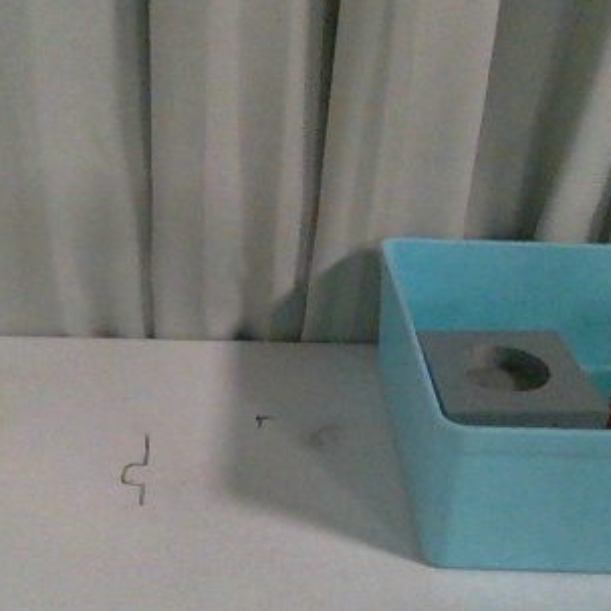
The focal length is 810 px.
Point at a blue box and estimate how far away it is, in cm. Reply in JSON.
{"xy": [507, 499], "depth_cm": 40.8}
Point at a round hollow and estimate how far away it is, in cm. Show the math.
Position in the image: (501, 368)
Edges: (471, 365), (549, 372)
Apparent size = sqrt((549 - 471)**2 + (372 - 365)**2) = 78 px
Actual size ~ 4.5 cm
Depth = focal length * actual size / apparent size = 810 * 4.5 / 78 = 46.7 cm
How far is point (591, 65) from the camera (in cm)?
52.7
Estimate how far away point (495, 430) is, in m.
0.381
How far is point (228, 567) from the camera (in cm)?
44.7
